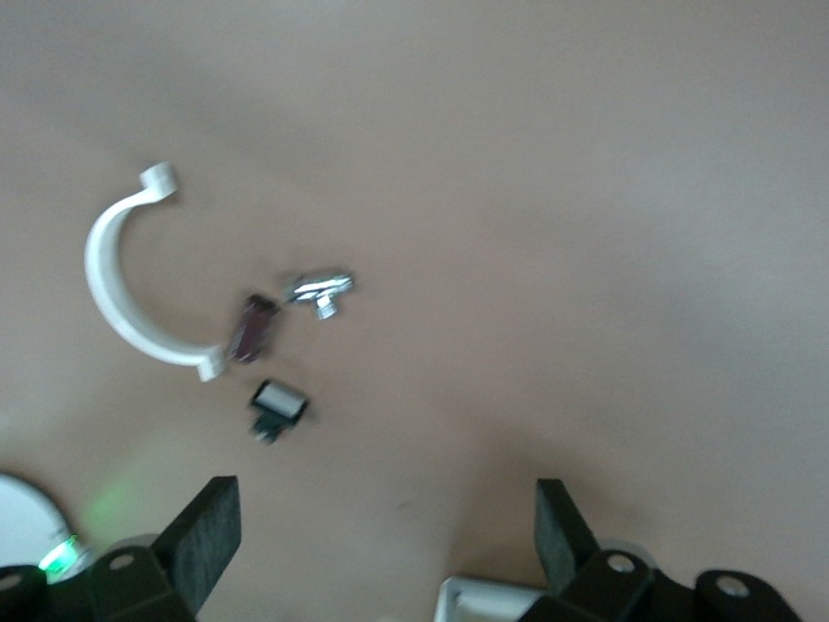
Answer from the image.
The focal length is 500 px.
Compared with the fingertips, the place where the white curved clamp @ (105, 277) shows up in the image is higher.
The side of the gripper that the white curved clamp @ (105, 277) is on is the left.
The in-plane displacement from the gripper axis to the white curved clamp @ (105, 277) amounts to 279 millimeters left and 72 millimeters up.
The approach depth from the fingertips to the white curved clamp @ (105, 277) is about 302 millimeters.
